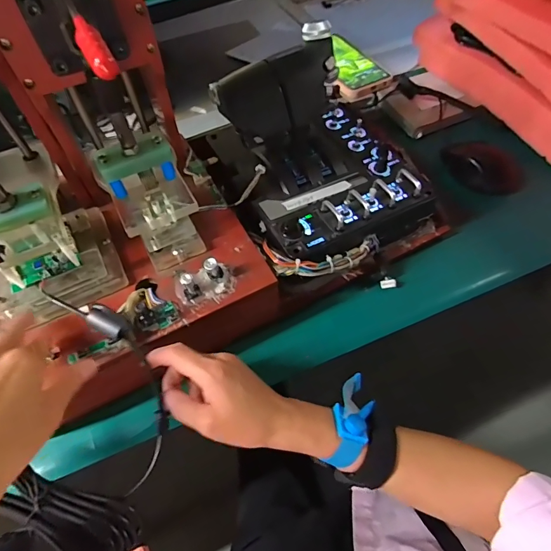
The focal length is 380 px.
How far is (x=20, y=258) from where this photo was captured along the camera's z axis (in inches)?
12.07

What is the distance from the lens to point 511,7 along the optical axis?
1.537 feet

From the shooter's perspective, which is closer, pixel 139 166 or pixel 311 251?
pixel 139 166

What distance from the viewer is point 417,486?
30.9cm

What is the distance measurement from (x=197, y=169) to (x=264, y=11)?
1.803 ft

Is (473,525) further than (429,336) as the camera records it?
No

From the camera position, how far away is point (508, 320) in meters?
1.183

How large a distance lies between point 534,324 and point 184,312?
1191mm

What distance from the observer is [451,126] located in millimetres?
562

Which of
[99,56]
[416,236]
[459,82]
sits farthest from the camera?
[459,82]

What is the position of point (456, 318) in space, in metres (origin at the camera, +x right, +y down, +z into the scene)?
(0.602, 0.145, 1.273)

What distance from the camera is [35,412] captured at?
0.232m

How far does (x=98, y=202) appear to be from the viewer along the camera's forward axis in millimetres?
392

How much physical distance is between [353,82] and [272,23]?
279 mm

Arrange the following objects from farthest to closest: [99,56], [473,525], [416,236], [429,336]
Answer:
[429,336], [416,236], [473,525], [99,56]

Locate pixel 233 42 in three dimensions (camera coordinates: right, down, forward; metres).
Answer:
(-0.077, -0.422, 0.694)

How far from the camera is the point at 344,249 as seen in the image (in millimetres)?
391

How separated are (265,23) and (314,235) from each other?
0.585 meters

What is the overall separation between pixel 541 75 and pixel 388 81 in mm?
203

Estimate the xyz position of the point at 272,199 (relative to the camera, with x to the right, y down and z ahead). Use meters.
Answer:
(-0.004, -0.082, 0.409)

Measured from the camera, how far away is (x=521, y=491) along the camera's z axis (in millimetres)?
286

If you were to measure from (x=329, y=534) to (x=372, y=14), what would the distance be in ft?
3.002

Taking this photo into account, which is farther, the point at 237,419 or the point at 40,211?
the point at 40,211
